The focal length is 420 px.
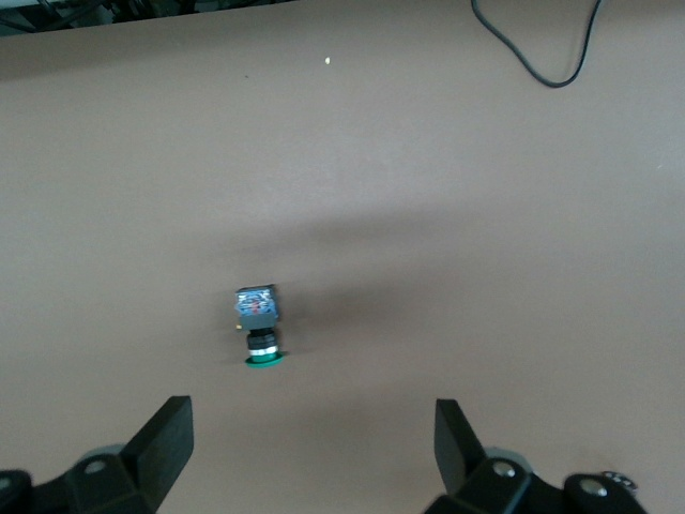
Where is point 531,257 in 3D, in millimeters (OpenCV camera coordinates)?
(194, -1, 429)

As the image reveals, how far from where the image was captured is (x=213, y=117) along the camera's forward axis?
1.325ft

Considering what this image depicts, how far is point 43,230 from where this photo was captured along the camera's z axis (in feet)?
1.356

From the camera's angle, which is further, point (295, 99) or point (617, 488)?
point (295, 99)

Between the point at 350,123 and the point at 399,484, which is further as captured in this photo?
the point at 399,484

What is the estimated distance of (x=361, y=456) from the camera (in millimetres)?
452

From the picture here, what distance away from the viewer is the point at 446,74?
0.404m

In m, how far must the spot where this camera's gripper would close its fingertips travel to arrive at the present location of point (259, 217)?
0.283

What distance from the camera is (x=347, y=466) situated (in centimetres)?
45.3

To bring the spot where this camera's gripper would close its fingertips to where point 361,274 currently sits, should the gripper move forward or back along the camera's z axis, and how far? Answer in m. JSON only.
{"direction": "forward", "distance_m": 0.263}

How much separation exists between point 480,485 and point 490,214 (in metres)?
0.359

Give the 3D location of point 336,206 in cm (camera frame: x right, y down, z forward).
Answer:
(-0.9, -5.3, 41.7)

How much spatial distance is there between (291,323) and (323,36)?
0.938ft

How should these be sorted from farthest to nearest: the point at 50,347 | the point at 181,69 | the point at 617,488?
1. the point at 50,347
2. the point at 181,69
3. the point at 617,488

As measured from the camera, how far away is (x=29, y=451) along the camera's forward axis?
0.442 m

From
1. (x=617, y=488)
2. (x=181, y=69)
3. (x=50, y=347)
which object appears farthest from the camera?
(x=50, y=347)

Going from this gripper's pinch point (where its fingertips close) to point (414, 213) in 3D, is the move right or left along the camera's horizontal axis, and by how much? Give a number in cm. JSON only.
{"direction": "right", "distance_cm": 8.1}

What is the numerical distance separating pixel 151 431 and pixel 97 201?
36.2 cm

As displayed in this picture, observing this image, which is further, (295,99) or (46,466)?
(46,466)

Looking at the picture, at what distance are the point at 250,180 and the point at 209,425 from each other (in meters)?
0.264

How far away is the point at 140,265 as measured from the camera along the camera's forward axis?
0.420 m

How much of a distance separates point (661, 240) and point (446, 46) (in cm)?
30.1

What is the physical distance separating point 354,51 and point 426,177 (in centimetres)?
14.0

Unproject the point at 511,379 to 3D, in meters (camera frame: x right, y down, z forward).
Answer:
(0.179, 0.131, 0.445)

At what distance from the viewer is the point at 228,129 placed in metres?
0.406

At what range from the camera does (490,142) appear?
41.4cm

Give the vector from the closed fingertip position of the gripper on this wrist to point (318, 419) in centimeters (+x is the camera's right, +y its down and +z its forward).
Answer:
(-1.8, 11.3, 28.1)
